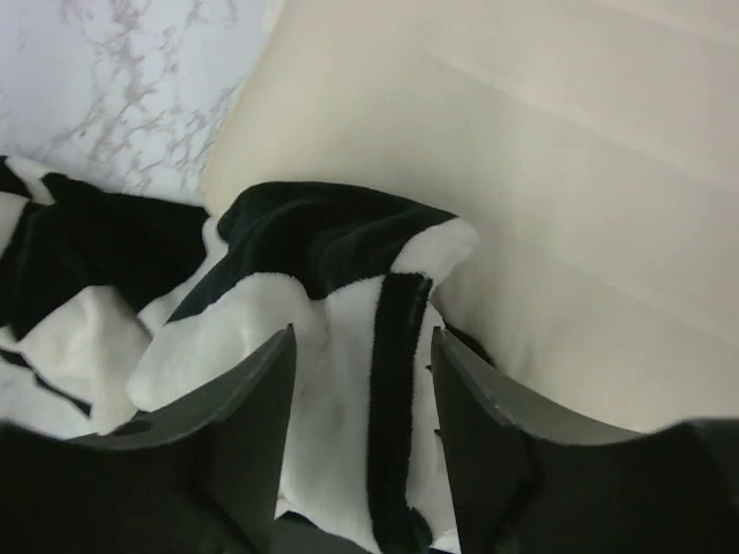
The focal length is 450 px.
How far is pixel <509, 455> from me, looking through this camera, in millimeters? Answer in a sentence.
Pixel <509, 455> appears at a camera distance of 66 millimeters.
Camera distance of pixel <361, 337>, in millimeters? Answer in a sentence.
The distance from the camera to pixel <361, 337> is 161 millimeters.
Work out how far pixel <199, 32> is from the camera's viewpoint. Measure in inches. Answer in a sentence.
The range from the camera to pixel <199, 32> is 15.1 inches.
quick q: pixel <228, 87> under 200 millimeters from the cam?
nope
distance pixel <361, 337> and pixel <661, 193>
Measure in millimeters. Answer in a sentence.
The distance separating pixel <361, 337> and pixel <661, 193> is roughly 179 millimeters.
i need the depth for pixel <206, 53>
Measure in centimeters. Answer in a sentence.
Along the camera's viewing axis, pixel <206, 53> is 38.2 centimeters out.
